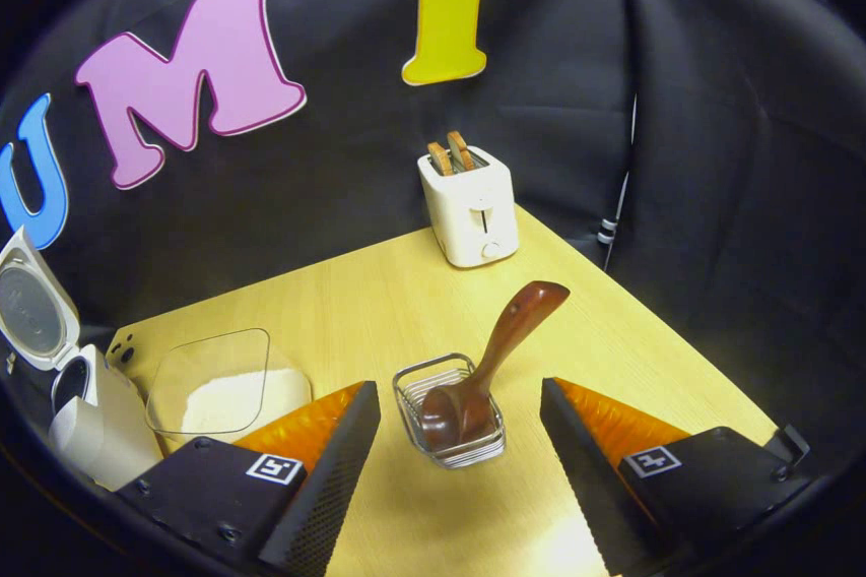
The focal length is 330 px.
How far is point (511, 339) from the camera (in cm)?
19.6
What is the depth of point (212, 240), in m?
0.496
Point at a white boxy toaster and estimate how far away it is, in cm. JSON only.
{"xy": [469, 197], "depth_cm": 46.7}
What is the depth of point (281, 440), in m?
0.084
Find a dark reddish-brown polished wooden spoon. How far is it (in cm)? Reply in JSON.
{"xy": [456, 403], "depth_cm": 22.8}
